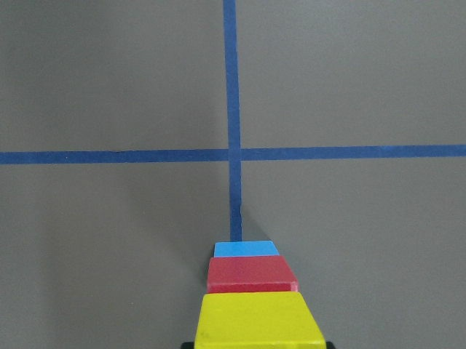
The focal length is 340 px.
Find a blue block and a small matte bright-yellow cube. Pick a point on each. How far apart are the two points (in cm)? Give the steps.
Blue block: pixel (240, 249), depth ≈ 26.3 cm
Small matte bright-yellow cube: pixel (253, 320), depth ≈ 15.4 cm
Difference across the image ≈ 0.9 cm
Depth difference = 26.3 − 15.4 = 10.9 cm
Straight-line distance = √(difference across the image² + depth difference²) = √(0.9² + 10.9²) = 10.9 cm
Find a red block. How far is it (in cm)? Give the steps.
Location: (264, 273)
Edge pixels: (208, 275), (293, 273)
Size in the image = √((293 − 208)² + (275 − 273)²) = 85 px
Actual size ≈ 5.2 cm
Distance = focal length × actual size / size in the image = 340 × 5.2 / 85 = 20.8 cm
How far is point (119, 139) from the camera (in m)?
0.28
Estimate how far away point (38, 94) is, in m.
0.27
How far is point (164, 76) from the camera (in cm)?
27.2
